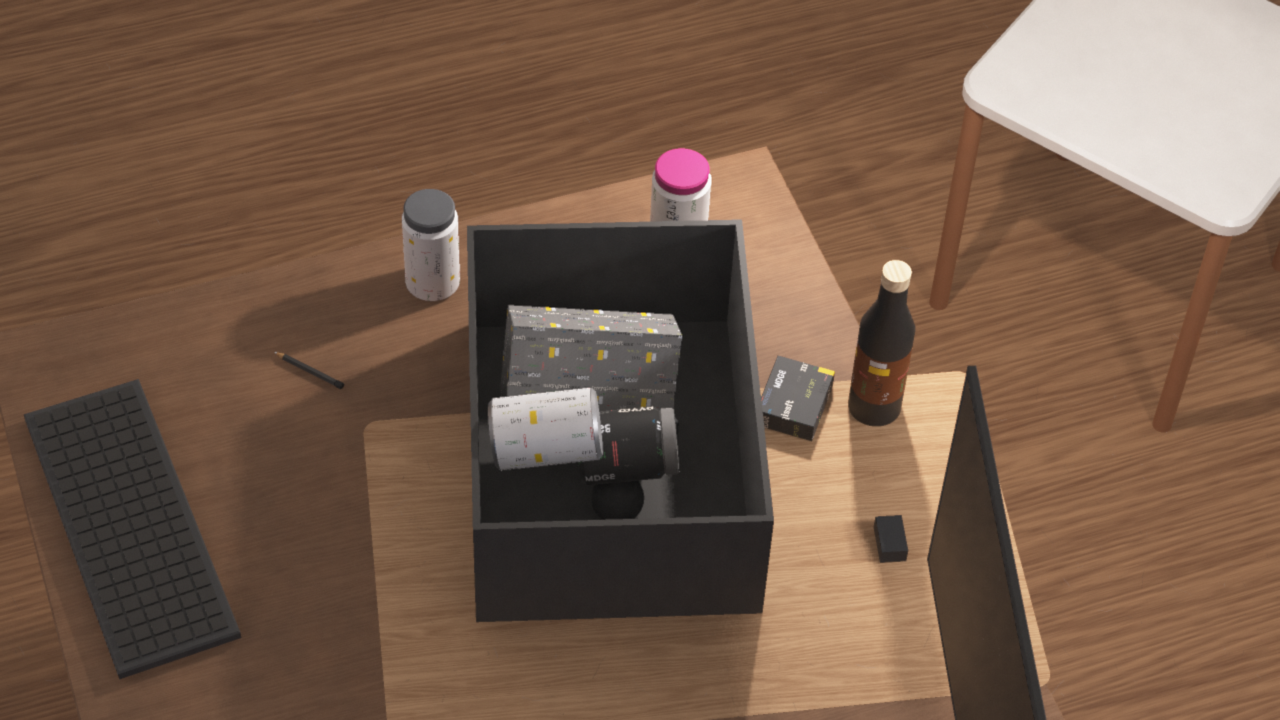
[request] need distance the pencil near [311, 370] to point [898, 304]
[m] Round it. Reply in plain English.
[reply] About 0.7 meters.
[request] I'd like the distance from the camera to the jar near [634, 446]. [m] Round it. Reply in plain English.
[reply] That's 2.7 meters.
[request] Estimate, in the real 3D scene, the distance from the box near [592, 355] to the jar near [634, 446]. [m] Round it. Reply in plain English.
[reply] That's roughly 0.1 meters.
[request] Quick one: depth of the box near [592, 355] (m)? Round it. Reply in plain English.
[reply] Estimated at 2.8 meters.
